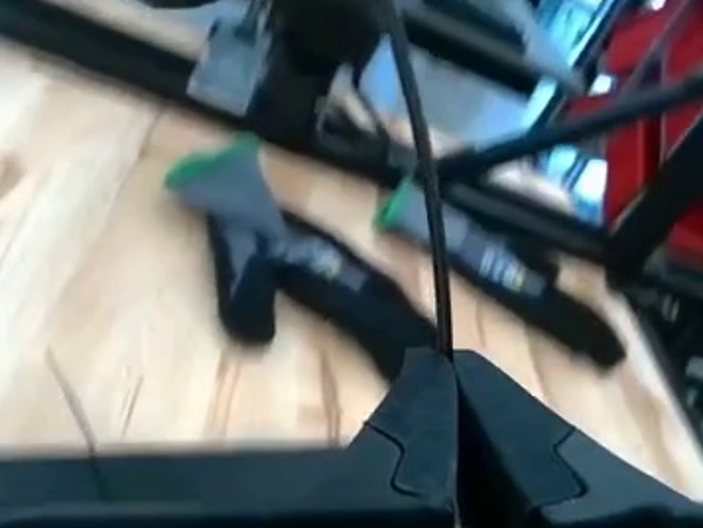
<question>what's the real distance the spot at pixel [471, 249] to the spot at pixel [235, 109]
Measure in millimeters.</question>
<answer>Close to 232 millimeters.</answer>
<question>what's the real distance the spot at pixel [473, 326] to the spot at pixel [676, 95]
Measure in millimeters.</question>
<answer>Close to 274 millimeters.</answer>
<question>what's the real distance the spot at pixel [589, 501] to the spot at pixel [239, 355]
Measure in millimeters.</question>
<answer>Close to 318 millimeters.</answer>
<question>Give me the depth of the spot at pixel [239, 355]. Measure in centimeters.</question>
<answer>Close to 36.1 centimeters.</answer>
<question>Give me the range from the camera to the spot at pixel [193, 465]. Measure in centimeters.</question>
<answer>I'd estimate 29.2 centimeters.</answer>
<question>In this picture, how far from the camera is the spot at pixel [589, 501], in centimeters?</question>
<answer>Looks like 5.6 centimeters.</answer>
